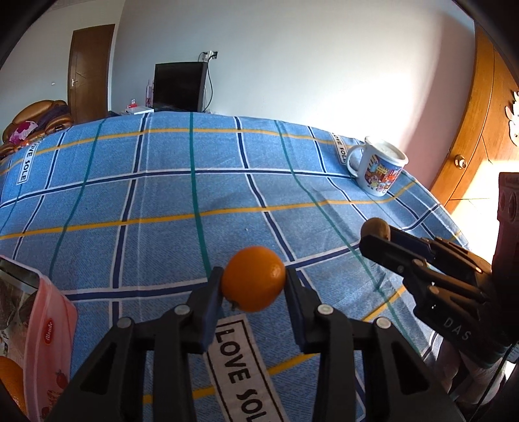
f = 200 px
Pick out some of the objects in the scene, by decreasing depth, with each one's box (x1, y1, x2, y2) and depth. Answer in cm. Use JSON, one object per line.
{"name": "black monitor", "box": [153, 62, 208, 112], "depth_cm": 126.8}
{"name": "white mug", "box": [346, 136, 408, 196], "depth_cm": 29.3}

